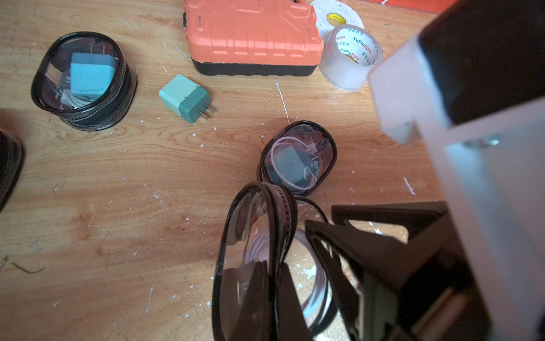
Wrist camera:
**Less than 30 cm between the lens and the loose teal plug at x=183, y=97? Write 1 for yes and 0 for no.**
1

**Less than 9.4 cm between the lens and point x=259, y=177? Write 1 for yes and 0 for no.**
0

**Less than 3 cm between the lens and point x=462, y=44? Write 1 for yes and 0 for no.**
0

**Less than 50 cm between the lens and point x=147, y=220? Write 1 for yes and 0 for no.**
1

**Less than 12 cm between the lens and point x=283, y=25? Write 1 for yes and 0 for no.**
0

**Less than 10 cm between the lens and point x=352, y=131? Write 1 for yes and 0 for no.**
0

